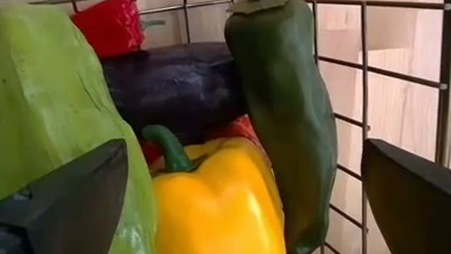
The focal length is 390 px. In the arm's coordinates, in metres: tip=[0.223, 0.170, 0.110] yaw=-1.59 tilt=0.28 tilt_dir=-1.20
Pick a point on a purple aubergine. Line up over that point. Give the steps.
Purple aubergine: at (175, 89)
Going straight down, the gripper lands at: (193, 89)
Gap right in the image ~ -0.009 m
Gap up in the image ~ 0.000 m
Image right, in the arm's axes = (cos(yaw), sin(yaw)) = (cos(-1.59), sin(-1.59)) = (-0.019, -1.000)
Image up, in the arm's axes = (-sin(yaw), cos(yaw)) = (1.000, -0.019)
Move = gap right * image right + gap up * image up = -0.009 * (-0.019, -1.000) + 0.000 * (1.000, -0.019) = (0.000, 0.009) m
Goal = tip + move = (0.223, 0.170) + (0.000, 0.009) = (0.223, 0.179) m
Distance to move = sqrt(0.000**2 + 0.009**2) = 0.009 m
Lined up before the move (within 0.02 m)? 0.009 < 0.02, so yes
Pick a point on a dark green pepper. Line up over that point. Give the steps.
Dark green pepper: at (270, 24)
Going straight down, the gripper lands at: (193, 89)
Gap right in the image ~ 0.022 m
Gap up in the image ~ 0.032 m
Image right, in the arm's axes = (cos(yaw), sin(yaw)) = (cos(-1.59), sin(-1.59)) = (-0.019, -1.000)
Image up, in the arm's axes = (-sin(yaw), cos(yaw)) = (1.000, -0.019)
Move = gap right * image right + gap up * image up = 0.022 * (-0.019, -1.000) + 0.032 * (1.000, -0.019) = (0.032, -0.023) m
Goal = tip + move = (0.223, 0.170) + (0.032, -0.023) = (0.255, 0.147) m
Distance to move = sqrt(0.032**2 + (-0.023)**2) = 0.039 m
Lined up before the move (within 0.02 m)? 0.039 >= 0.02, so no
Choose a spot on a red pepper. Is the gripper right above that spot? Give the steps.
Red pepper: at (112, 26)
Going straight down, the gripper lands at: (193, 89)
Gap right in the image ~ -0.036 m
Gap up in the image ~ 0.028 m
Image right, in the arm's axes = (cos(yaw), sin(yaw)) = (cos(-1.59), sin(-1.59)) = (-0.019, -1.000)
Image up, in the arm's axes = (-sin(yaw), cos(yaw)) = (1.000, -0.019)
Move = gap right * image right + gap up * image up = -0.036 * (-0.019, -1.000) + 0.028 * (1.000, -0.019) = (0.029, 0.035) m
Goal = tip + move = (0.223, 0.170) + (0.029, 0.035) = (0.252, 0.205) m
Distance to move = sqrt(0.029**2 + 0.035**2) = 0.045 m
Lined up (within 0.02 m)? 0.045 >= 0.02, so no
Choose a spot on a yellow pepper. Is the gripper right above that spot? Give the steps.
Yellow pepper: at (220, 240)
Going straight down, the gripper lands at: (193, 89)
Gap right in the image ~ -0.002 m
Gap up in the image ~ -0.045 m
Image right, in the arm's axes = (cos(yaw), sin(yaw)) = (cos(-1.59), sin(-1.59)) = (-0.019, -1.000)
Image up, in the arm's axes = (-sin(yaw), cos(yaw)) = (1.000, -0.019)
Move = gap right * image right + gap up * image up = -0.002 * (-0.019, -1.000) + (-0.045) * (1.000, -0.019) = (-0.045, 0.003) m
Goal = tip + move = (0.223, 0.170) + (-0.045, 0.003) = (0.178, 0.173) m
Distance to move = sqrt((-0.045)**2 + 0.003**2) = 0.045 m
Lined up (within 0.02 m)? 0.045 >= 0.02, so no
